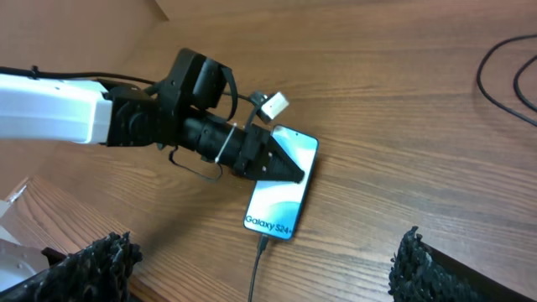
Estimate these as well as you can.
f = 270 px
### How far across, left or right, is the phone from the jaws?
Measured sideways from the fingers, the position of the phone is 0.008 m right.

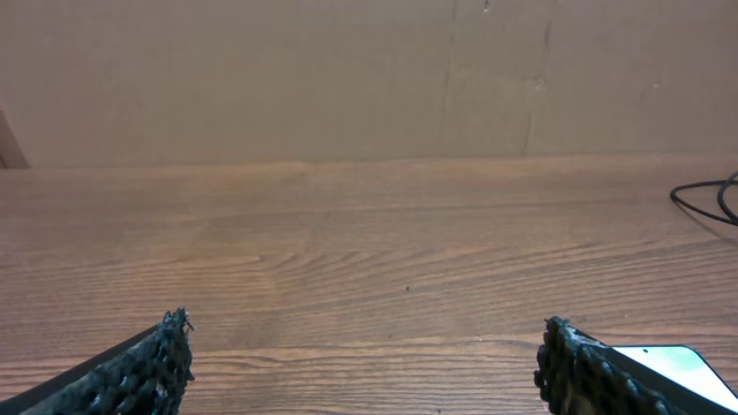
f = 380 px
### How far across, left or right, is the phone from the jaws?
Measured sideways from the fingers, the position of the phone is 0.226 m right.

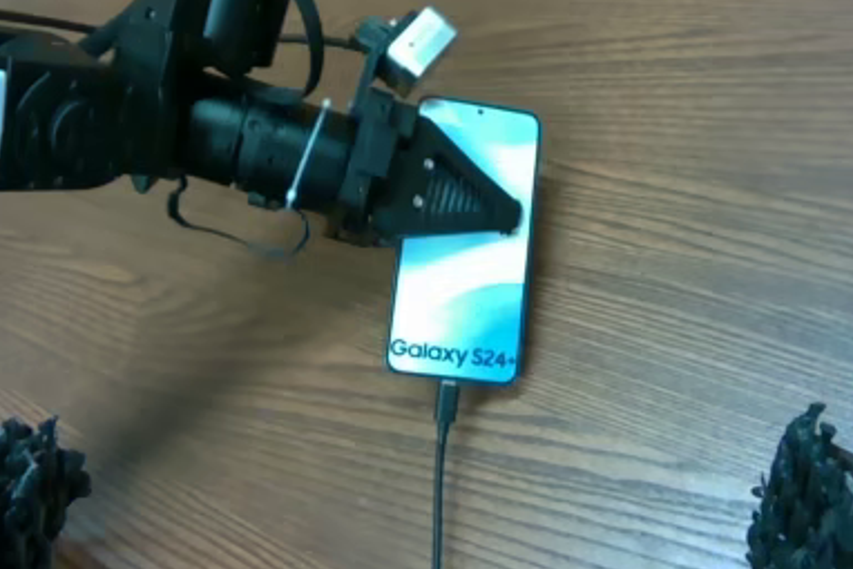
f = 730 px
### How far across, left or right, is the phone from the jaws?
Measured sideways from the fingers, the position of the phone is 0.022 m right.

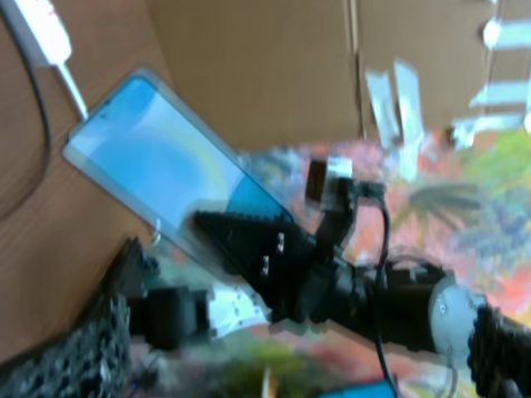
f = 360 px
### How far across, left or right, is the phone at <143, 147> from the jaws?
Measured sideways from the fingers, the position of the phone at <143, 147> is 0.110 m left.

